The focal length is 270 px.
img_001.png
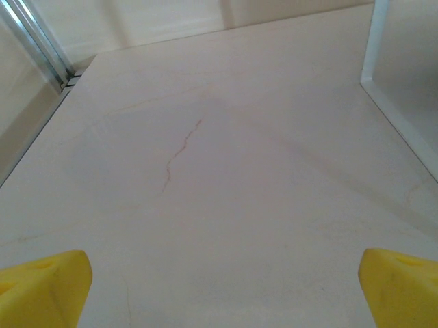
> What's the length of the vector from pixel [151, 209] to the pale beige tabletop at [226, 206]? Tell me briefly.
roughly 0.061 m
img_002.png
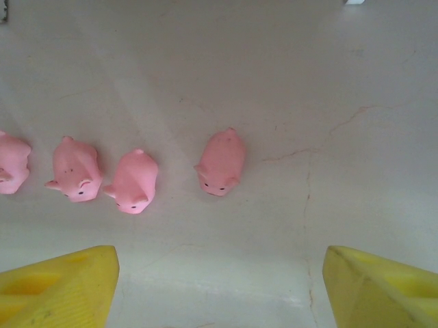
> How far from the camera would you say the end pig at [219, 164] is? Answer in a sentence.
Its depth is about 0.182 m.
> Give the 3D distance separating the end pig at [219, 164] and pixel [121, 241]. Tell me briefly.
Close to 0.105 m.
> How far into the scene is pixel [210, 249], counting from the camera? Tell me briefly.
Depth: 0.208 m.
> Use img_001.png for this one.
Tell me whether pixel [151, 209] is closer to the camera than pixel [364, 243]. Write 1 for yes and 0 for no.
0
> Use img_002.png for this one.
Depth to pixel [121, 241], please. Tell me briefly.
Estimated at 0.214 m.
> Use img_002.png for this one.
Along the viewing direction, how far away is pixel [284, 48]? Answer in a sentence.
I'd say 0.203 m.
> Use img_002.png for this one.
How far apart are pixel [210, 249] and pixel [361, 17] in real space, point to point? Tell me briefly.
Just about 0.209 m.
